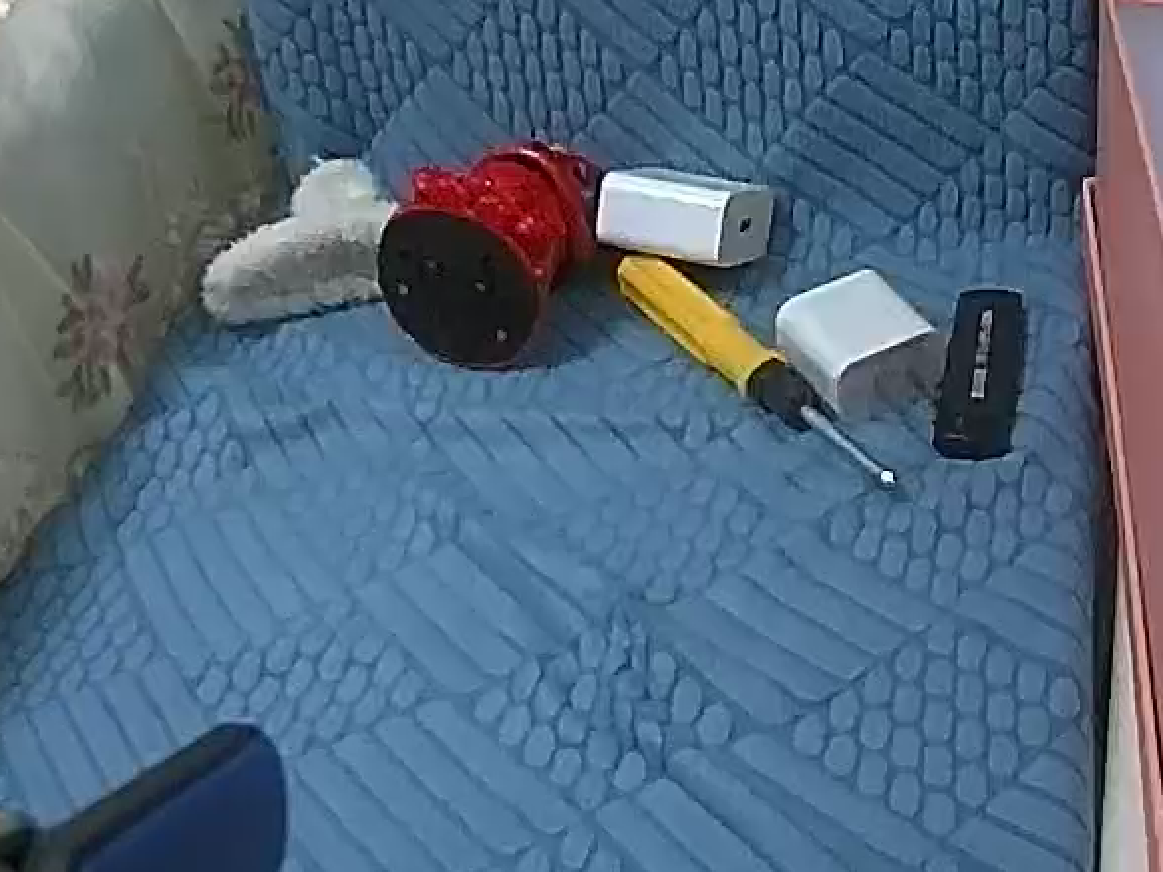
Operator: After turning this image 90 degrees to the left, is the white plush toy in the top or bottom half?
Robot: Bottom
Operator: In a pixel editor, which arrow, right or left, would you hold to drag a marker placed on the white plush toy over to the white charger cube at [853, 336]?
Robot: Right
